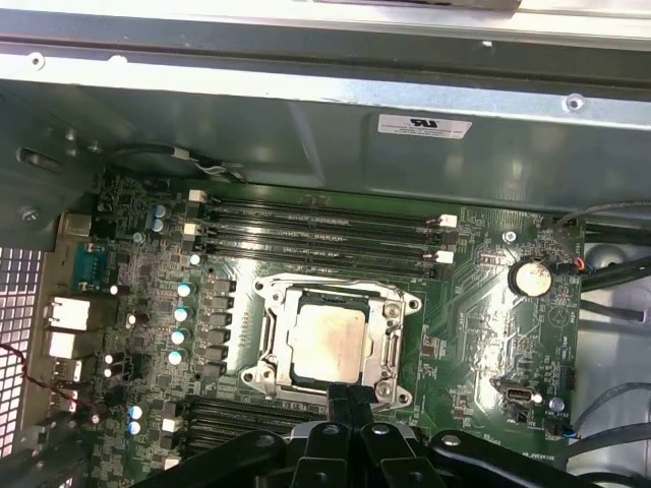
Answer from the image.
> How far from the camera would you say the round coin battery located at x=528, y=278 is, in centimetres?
about 23.5 centimetres
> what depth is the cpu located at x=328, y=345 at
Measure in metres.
about 0.239 metres
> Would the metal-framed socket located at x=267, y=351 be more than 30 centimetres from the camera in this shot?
no
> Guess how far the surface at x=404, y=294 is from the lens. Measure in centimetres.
about 24.4 centimetres
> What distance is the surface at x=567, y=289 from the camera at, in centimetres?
about 23.9 centimetres
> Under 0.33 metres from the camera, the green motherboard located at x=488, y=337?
yes
